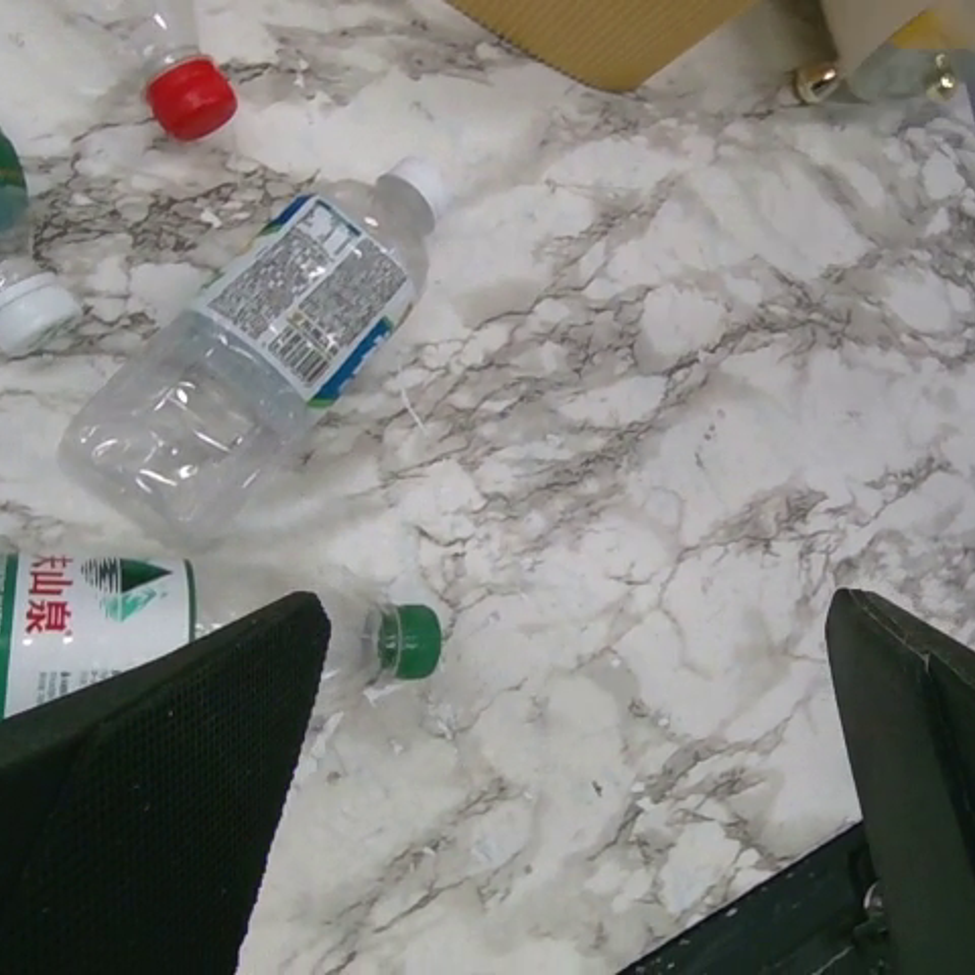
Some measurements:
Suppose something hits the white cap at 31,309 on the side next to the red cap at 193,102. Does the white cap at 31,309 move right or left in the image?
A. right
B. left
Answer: B
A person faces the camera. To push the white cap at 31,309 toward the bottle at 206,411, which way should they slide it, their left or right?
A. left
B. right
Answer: A
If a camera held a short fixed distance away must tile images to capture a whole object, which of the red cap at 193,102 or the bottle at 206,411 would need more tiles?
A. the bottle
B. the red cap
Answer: A
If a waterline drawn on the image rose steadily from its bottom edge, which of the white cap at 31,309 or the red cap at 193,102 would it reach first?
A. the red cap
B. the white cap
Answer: B
